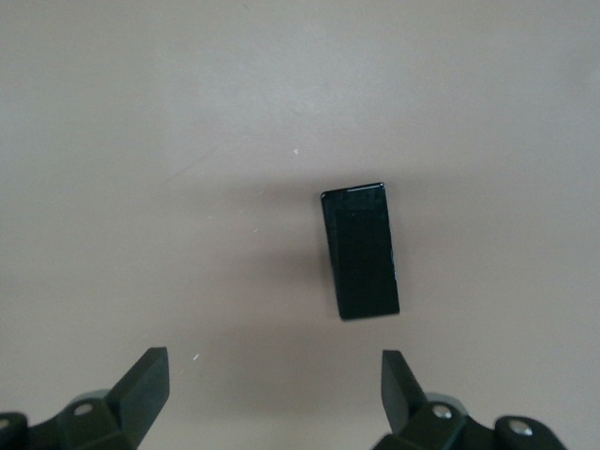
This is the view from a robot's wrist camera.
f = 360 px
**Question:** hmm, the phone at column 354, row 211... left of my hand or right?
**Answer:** Right, that's it.

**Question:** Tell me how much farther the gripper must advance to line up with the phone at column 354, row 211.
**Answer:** 0.244 metres from the fingertips.

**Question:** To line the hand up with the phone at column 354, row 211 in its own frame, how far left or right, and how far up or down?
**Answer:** Shift 0.071 metres to the right and 0.048 metres up.

